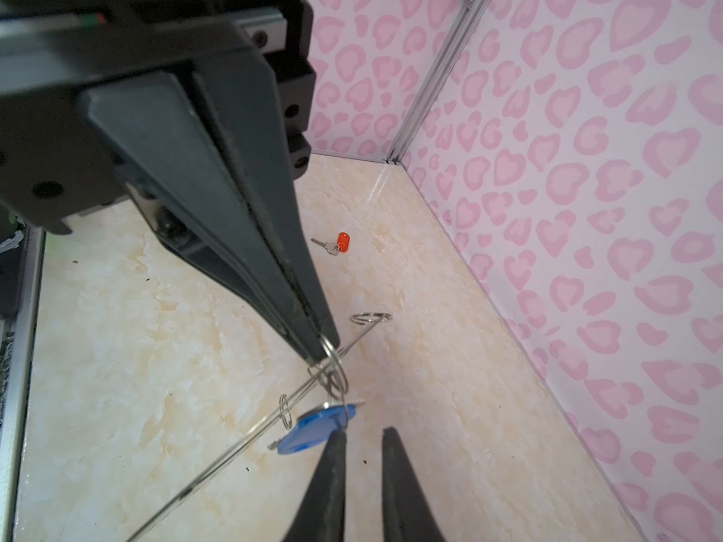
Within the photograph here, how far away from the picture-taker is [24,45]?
0.208 ft

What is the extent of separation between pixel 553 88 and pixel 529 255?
0.298 meters

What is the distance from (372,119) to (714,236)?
687mm

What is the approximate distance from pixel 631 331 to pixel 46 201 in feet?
2.242

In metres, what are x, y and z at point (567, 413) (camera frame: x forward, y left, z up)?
(0.575, -0.392, -0.255)

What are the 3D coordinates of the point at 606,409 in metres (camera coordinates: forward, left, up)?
(0.531, -0.431, -0.229)

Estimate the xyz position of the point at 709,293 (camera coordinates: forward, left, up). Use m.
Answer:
(0.425, -0.490, -0.030)

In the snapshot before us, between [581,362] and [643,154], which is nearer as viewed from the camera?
[643,154]

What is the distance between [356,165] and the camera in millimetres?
756

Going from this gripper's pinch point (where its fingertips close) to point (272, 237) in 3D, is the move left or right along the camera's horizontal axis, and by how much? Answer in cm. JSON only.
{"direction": "left", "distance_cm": 2.4}

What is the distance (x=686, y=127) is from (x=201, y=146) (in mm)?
642

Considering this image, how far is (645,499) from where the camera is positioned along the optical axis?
1.622ft

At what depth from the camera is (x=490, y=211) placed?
27.00 inches

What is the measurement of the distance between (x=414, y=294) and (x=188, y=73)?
52.7cm

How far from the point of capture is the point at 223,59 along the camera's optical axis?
78 mm

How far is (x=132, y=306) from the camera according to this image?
36.2cm

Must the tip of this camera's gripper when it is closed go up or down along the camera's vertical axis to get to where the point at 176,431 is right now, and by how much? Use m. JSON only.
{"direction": "down", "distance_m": 0.103}

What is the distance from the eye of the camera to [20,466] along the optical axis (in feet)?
0.840

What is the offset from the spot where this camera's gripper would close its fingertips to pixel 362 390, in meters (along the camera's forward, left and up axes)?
(0.327, -0.002, -0.105)

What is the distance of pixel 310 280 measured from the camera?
0.086m

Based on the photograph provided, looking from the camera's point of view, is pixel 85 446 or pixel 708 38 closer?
pixel 85 446

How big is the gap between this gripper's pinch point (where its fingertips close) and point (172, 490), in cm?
29.6

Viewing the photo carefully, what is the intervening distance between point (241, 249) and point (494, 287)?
2.287 ft

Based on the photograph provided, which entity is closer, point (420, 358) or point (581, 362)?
point (420, 358)

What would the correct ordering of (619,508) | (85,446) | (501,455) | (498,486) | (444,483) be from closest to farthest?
(85,446), (444,483), (498,486), (501,455), (619,508)

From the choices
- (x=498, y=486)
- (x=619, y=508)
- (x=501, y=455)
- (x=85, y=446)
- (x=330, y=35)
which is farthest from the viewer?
(x=330, y=35)

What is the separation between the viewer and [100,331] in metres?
0.335
